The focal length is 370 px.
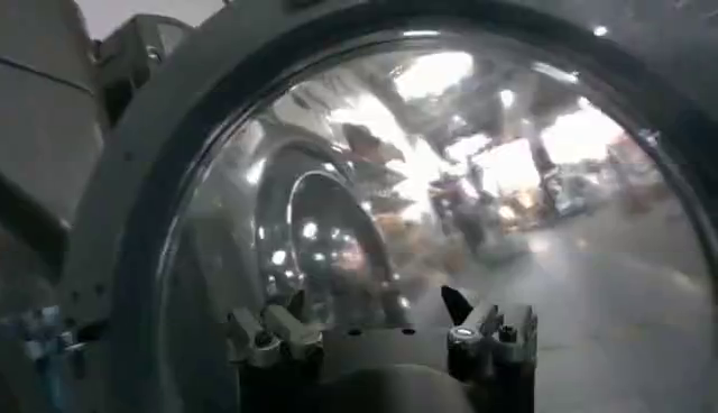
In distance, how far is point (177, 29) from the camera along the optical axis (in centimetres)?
55.6

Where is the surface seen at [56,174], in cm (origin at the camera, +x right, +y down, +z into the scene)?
(-27.3, -3.3, 33.0)

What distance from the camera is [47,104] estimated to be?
0.35 meters

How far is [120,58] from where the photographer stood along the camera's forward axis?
1.654 feet

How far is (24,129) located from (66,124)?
0.05 m

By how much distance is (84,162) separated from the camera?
36.3cm

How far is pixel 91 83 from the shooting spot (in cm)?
41.1

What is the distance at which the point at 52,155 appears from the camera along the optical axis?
33.5 centimetres

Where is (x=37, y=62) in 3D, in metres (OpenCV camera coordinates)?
(-0.315, -0.146, 0.360)

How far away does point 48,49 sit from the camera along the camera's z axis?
377 millimetres

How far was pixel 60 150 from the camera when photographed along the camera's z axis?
34.5 centimetres

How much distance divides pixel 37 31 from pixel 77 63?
1.54 inches

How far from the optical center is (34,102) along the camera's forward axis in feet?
1.12

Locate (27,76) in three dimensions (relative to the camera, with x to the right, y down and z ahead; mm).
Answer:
(-311, -126, 345)
